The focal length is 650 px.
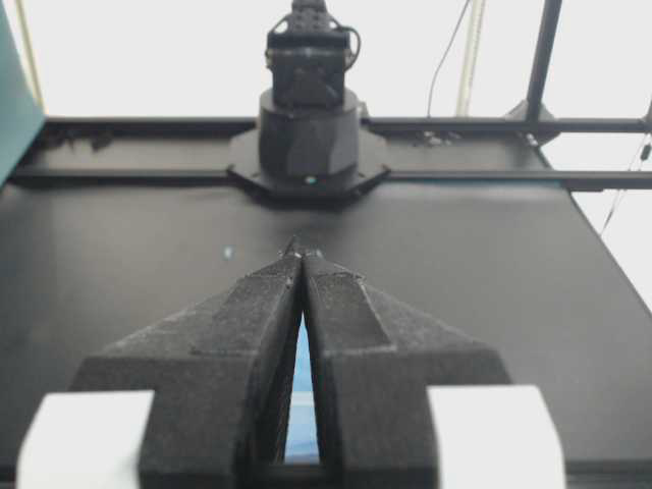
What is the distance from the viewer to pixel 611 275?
51.2 cm

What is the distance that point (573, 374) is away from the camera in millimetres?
409

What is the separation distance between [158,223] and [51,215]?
10.2 centimetres

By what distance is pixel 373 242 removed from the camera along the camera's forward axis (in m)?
0.55

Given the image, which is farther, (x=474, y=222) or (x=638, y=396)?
(x=474, y=222)

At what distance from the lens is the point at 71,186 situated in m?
0.64

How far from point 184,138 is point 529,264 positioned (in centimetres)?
42.2

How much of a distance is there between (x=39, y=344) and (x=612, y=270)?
43.5 centimetres

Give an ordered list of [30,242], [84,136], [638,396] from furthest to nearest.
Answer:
[84,136]
[30,242]
[638,396]

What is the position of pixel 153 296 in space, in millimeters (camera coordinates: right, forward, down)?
(-119, 478, 42)

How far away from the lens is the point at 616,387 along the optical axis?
1.311ft

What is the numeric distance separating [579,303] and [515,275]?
0.05m

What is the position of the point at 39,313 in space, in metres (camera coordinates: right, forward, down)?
(-0.196, 0.460, 0.052)

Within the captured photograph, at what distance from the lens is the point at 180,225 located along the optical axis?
573 mm

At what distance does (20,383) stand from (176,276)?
0.14 m

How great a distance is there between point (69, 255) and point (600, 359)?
1.334 feet

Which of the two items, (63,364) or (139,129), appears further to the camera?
(139,129)

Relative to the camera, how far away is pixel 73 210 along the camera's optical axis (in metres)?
0.60

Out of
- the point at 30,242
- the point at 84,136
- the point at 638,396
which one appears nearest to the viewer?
the point at 638,396

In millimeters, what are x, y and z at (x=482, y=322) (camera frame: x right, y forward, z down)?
(118, 455, 58)

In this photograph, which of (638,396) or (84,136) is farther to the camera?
(84,136)

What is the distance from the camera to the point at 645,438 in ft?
1.19

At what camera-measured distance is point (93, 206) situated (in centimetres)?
60.4
